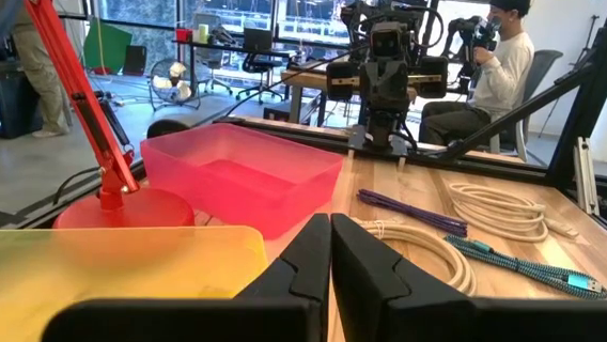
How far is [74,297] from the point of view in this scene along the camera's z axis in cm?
30.6

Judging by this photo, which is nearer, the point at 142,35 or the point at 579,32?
the point at 579,32

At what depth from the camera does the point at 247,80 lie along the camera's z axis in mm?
4775

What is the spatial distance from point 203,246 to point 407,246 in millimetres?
255

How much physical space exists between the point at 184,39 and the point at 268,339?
477.3 cm

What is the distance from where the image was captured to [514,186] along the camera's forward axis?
678 millimetres

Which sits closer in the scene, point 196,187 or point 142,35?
point 196,187

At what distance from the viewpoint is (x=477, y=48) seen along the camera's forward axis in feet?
6.54

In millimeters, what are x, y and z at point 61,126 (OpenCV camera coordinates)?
(-2203, -403, 3095)

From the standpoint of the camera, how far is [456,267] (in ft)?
1.25

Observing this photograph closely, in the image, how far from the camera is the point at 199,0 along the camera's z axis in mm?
4366

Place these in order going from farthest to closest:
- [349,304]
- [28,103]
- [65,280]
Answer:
[28,103], [65,280], [349,304]

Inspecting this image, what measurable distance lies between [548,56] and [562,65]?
2.43 m

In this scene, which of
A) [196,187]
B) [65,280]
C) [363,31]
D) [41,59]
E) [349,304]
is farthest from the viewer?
[41,59]

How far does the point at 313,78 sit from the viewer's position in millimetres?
1973

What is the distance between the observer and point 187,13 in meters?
4.42

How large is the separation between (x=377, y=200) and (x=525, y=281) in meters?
0.21

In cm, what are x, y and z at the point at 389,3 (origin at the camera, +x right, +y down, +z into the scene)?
(15.6, -30.3, 62.7)

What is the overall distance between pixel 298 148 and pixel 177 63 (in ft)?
14.04

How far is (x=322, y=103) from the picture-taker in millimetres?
3136

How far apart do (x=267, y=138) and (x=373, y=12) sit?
0.971 ft

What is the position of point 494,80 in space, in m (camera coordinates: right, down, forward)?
(1.141, -0.540, 2.070)

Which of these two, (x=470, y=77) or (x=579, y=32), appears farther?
(x=579, y=32)
